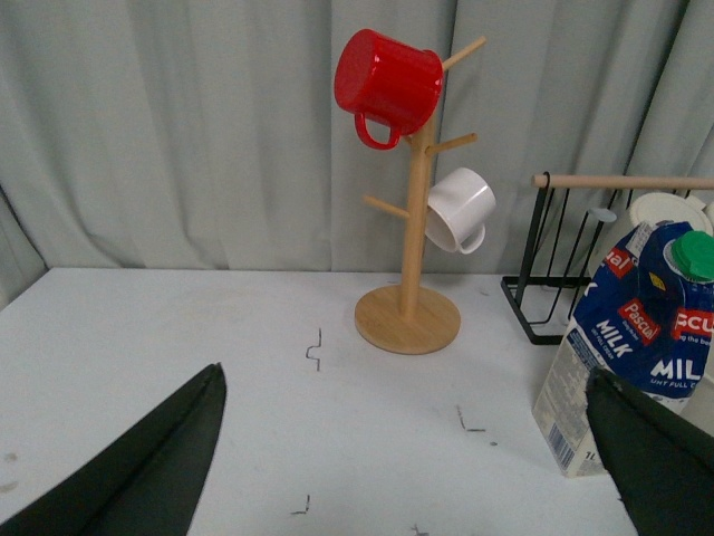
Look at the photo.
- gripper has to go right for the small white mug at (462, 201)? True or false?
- true
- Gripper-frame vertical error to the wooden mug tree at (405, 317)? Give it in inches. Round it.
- down by 9 inches
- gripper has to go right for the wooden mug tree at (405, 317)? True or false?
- true
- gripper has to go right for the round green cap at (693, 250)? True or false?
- true
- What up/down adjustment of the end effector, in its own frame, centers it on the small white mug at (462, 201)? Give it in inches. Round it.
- down by 4 inches
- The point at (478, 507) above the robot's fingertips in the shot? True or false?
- false
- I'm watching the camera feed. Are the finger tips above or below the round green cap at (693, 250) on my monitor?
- below
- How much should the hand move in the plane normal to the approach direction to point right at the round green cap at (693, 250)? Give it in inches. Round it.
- right by 8 inches and down by 2 inches
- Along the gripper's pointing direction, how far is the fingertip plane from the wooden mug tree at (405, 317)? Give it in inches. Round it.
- 14 inches
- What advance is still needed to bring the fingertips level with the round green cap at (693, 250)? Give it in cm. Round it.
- 17 centimeters
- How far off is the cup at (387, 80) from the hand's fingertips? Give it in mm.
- 305 millimeters
